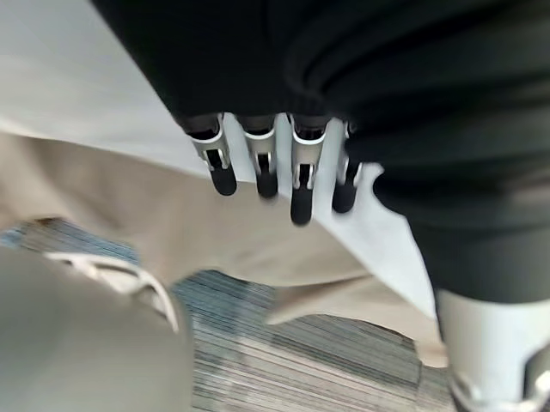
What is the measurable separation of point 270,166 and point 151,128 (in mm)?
72

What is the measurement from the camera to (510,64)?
42mm

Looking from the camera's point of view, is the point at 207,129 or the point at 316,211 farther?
the point at 316,211

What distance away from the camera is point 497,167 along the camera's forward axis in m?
0.050

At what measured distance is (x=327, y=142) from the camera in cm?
13.3

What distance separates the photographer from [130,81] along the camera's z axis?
131mm

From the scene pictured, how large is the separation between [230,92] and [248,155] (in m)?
0.068

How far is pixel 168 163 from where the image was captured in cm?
16.1

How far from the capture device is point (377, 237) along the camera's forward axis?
17.2cm

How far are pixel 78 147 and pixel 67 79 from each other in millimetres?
65

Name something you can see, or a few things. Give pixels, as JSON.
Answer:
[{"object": "beige bed skirt", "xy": [172, 231]}]

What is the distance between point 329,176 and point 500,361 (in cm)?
10.5

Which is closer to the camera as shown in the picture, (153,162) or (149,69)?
(149,69)

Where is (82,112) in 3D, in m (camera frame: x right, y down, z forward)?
(-0.108, -0.056, 0.141)

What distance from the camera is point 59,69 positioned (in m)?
0.127

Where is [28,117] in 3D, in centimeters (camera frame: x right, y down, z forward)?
(-14.0, -5.4, 14.3)

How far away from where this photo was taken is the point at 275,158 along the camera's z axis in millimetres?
133

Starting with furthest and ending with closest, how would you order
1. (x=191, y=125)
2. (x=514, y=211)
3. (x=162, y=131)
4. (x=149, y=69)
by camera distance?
(x=162, y=131)
(x=191, y=125)
(x=149, y=69)
(x=514, y=211)
